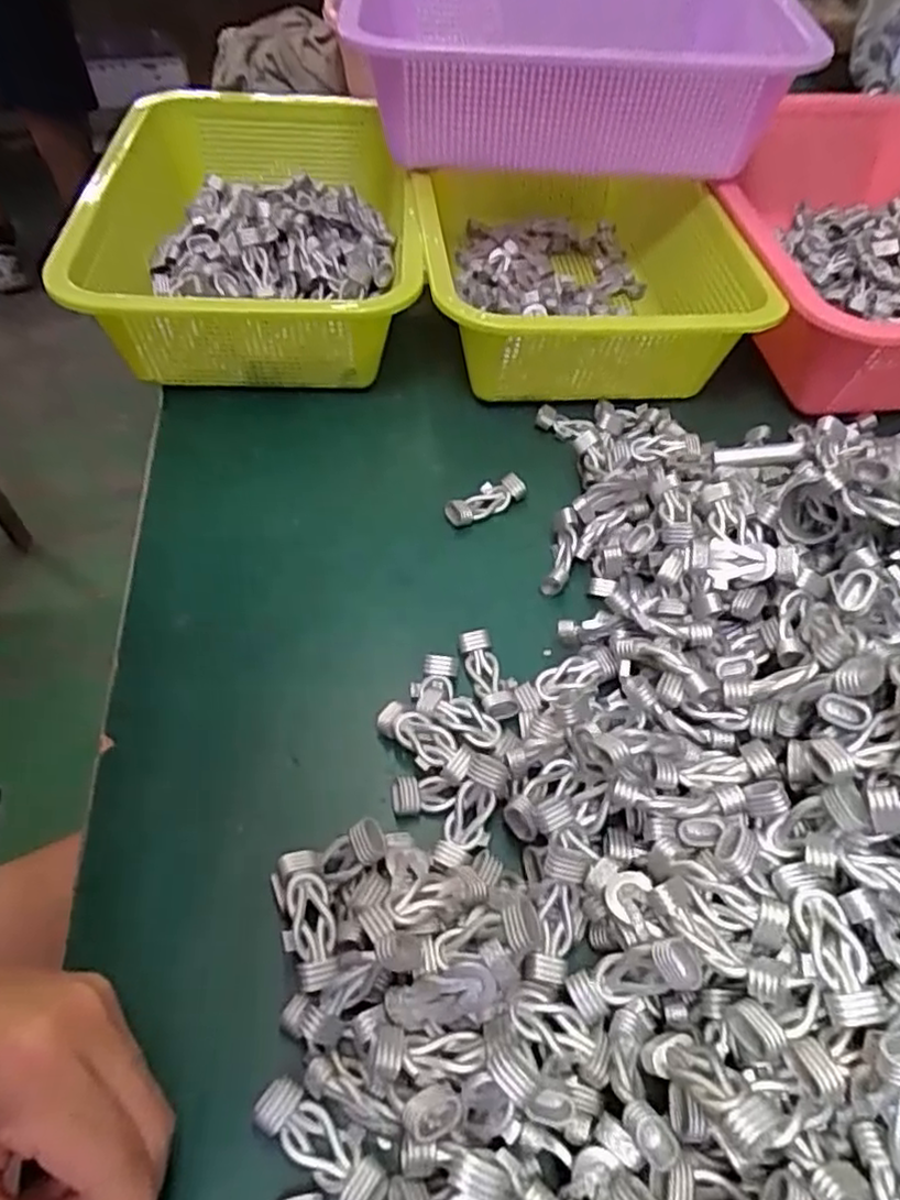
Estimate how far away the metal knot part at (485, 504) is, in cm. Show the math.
Edges: (447, 522), (523, 482)
Real size ~ 4.5 cm
Size in the image = sqrt((523 - 447)**2 + (522 - 482)**2) = 86 px
Focal length ~ 740 px
Distance from the camera = focal length * real size / size in the image = 740 * 4.5 / 86 = 38.7 cm
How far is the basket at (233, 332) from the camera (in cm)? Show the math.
Edges: (43, 266), (424, 263)
Real size ~ 24.3 cm
Size in the image = sqrt((424 - 43)**2 + (266 - 263)**2) = 381 px
Distance from the camera = focal length * real size / size in the image = 740 * 24.3 / 381 = 47.2 cm
